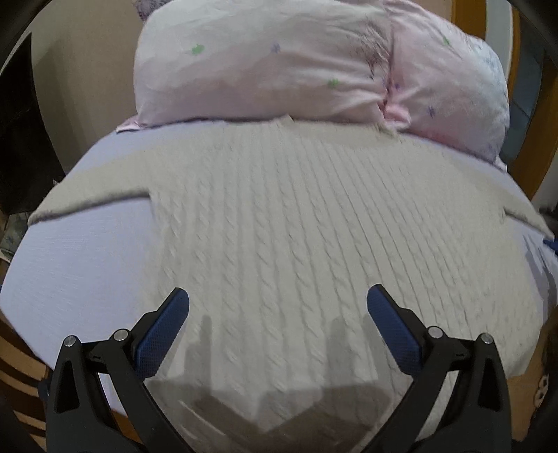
the large pink pillow at column 279, row 59 depth estimate = 10.5 inches
point column 196, row 179 depth (from camera) = 8.8 inches
straight-line distance point column 108, row 121 to point column 369, row 82 = 29.9 inches
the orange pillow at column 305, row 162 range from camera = no orange pillow in this image
